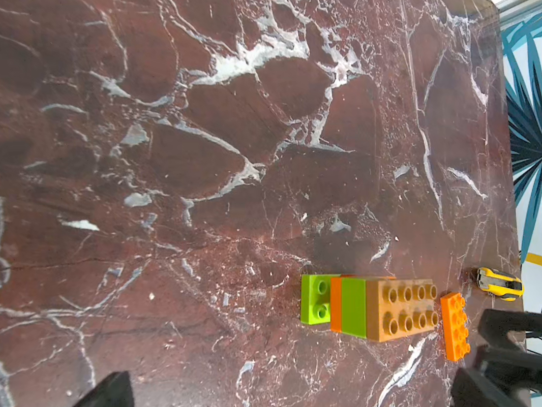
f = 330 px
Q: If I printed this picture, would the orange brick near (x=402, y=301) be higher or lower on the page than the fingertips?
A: higher
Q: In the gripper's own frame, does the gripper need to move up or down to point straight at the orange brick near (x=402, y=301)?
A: down
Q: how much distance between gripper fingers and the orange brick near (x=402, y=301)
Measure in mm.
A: 126 millimetres
